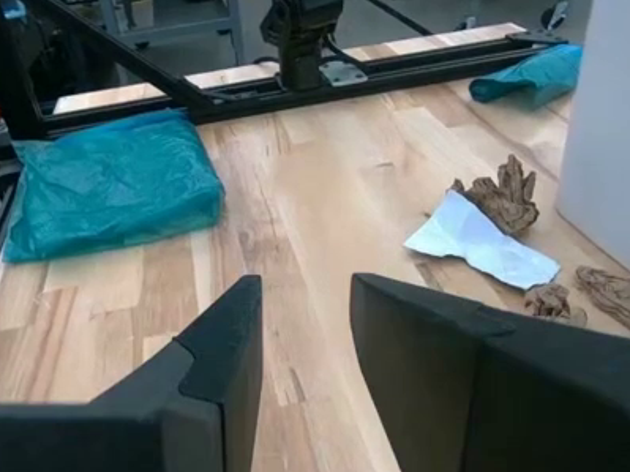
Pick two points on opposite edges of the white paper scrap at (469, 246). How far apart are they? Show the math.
Actual size ≈ 9.4 cm
Endpoints: (429, 218), (528, 288)
Size in the image = √((528 − 429)² + (288 − 218)²) = 121 px
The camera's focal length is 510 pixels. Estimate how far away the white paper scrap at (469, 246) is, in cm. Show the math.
Distance = focal length × actual size / size in the image = 510 × 9.4 / 121 = 39.6 cm
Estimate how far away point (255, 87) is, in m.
0.709
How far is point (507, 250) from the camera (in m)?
0.411
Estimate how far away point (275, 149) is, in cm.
60.0
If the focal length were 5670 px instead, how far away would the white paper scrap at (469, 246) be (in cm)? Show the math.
Distance = focal length × actual size / size in the image = 5670 × 9.4 / 121 = 440.5 cm
